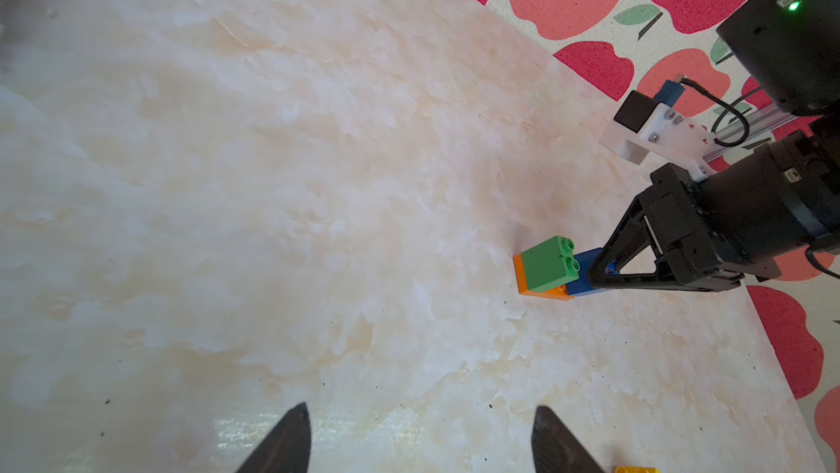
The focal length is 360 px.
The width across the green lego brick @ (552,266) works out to 4.0 cm.
